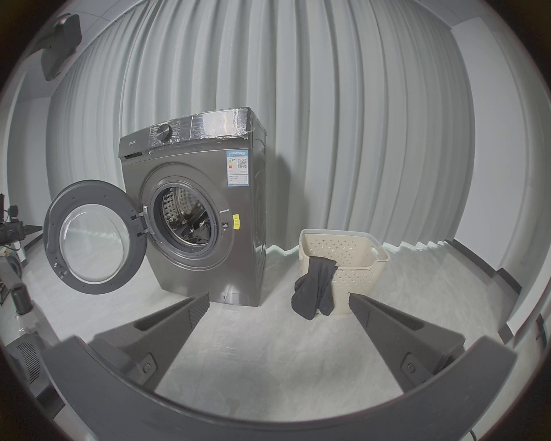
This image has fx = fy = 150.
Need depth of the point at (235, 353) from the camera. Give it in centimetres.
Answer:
46.9 cm
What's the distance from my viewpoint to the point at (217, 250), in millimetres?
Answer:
562 mm
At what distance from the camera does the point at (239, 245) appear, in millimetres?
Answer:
538 mm
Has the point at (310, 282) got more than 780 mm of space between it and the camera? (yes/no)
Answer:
no
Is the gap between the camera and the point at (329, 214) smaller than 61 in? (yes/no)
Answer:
yes
